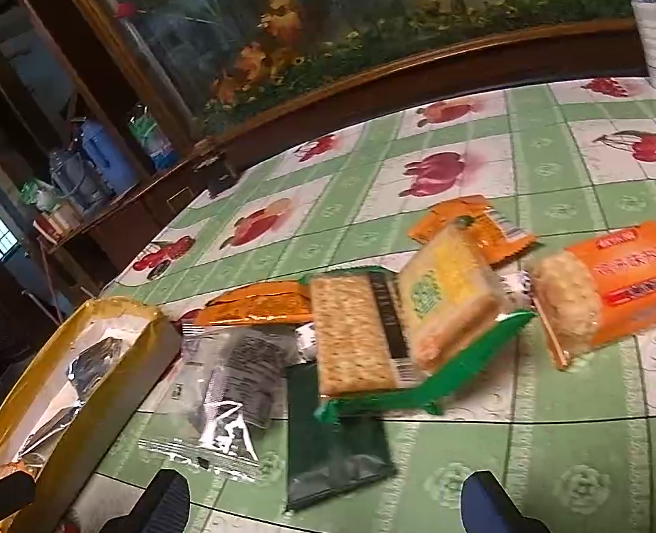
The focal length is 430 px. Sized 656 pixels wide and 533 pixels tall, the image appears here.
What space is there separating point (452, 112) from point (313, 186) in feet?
0.656

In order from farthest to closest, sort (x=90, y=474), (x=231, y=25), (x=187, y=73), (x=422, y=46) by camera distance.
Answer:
(x=187, y=73), (x=231, y=25), (x=422, y=46), (x=90, y=474)

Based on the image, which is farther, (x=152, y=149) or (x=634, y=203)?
(x=152, y=149)

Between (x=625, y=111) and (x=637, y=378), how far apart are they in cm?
33.8

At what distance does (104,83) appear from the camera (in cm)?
144.1

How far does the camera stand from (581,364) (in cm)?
16.2

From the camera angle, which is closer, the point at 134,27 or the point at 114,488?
the point at 114,488

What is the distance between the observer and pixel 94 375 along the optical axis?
12.17 inches

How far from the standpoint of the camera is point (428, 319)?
0.602ft

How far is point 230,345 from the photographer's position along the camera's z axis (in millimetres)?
228

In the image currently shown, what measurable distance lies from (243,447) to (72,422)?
0.149 meters

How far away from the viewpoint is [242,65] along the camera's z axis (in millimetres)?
1276

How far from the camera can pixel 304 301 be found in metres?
0.258

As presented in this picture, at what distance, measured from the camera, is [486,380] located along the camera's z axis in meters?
0.179

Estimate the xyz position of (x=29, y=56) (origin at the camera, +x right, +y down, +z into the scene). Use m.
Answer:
(-2.920, -2.361, 3.154)

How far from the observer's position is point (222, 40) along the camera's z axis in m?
1.252

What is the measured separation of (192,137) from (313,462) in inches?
60.33

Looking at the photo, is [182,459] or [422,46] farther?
[422,46]

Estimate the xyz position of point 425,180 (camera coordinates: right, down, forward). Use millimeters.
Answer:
(87, -80, 374)

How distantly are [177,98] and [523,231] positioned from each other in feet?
4.959

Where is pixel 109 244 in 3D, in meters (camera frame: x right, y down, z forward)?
(-0.944, -0.137, 1.690)

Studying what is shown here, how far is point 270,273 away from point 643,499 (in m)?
0.310

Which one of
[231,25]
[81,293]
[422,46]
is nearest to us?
[422,46]
